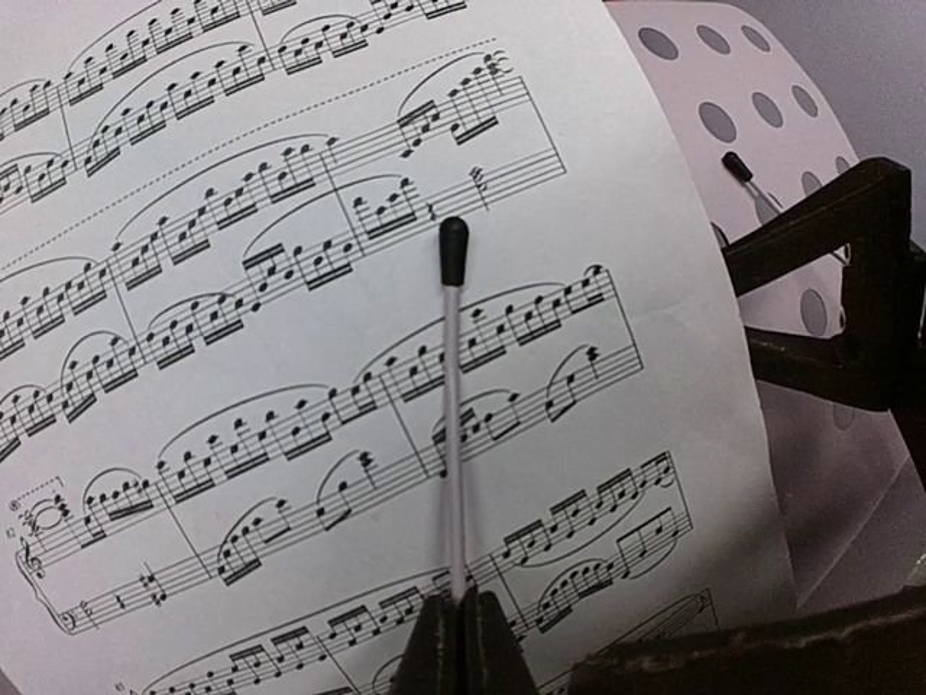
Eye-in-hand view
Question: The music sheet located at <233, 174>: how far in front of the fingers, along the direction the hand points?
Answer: I'd say 38 millimeters.

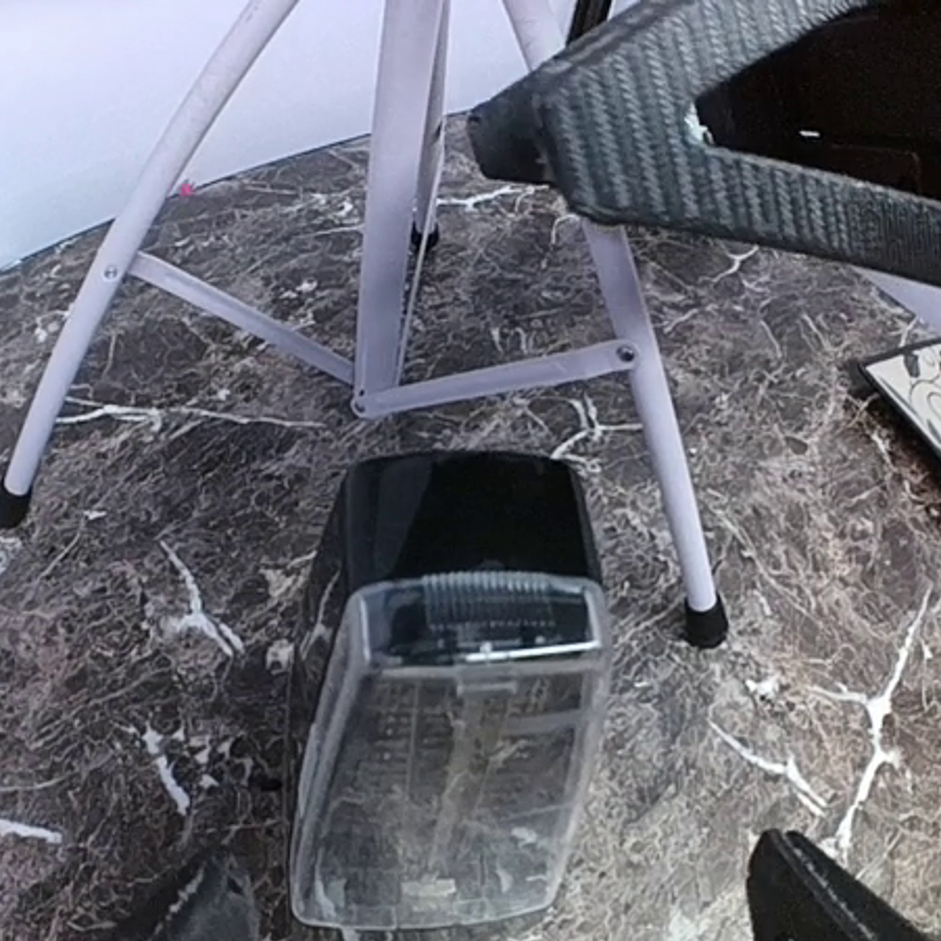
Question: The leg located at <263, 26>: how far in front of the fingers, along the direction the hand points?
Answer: I'd say 159 millimeters.

